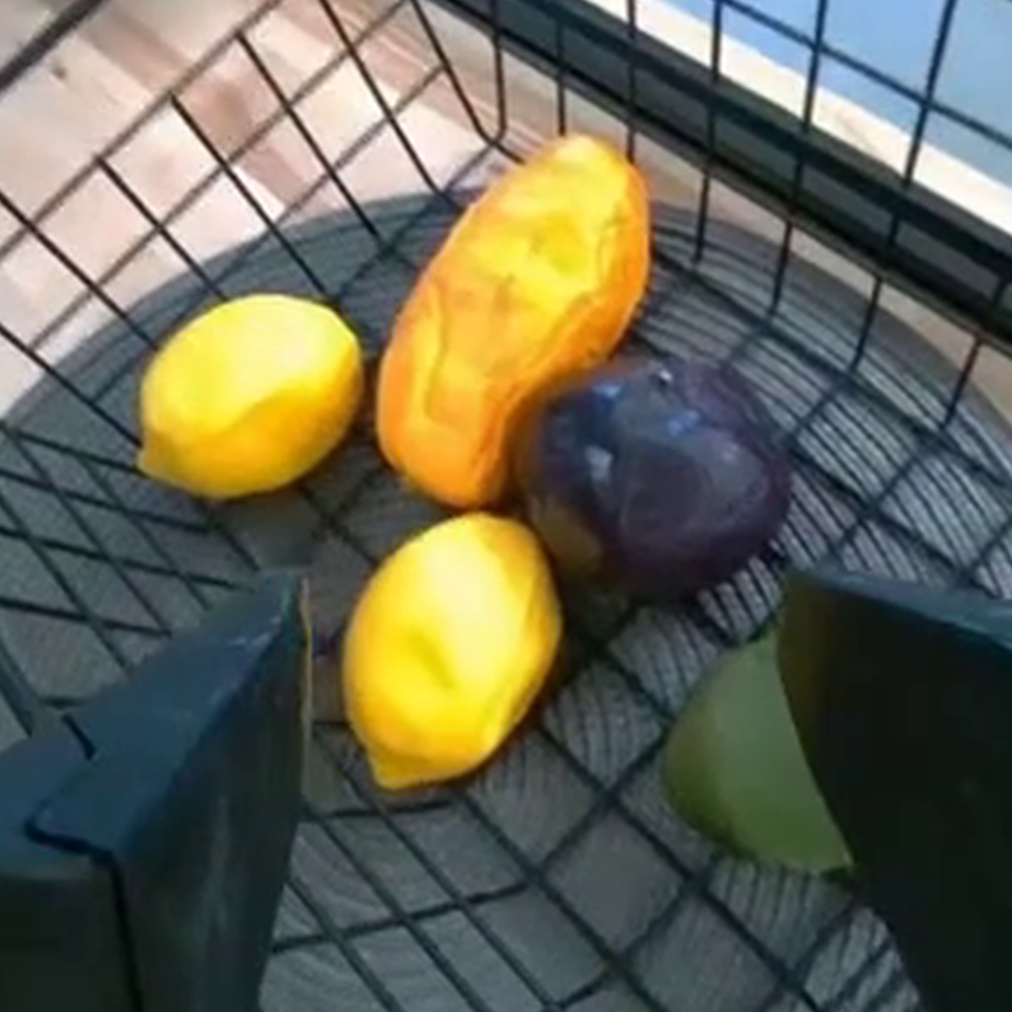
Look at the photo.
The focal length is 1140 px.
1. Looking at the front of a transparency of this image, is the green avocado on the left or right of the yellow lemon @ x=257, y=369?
right
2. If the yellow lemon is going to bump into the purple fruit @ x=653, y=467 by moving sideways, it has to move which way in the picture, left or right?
right
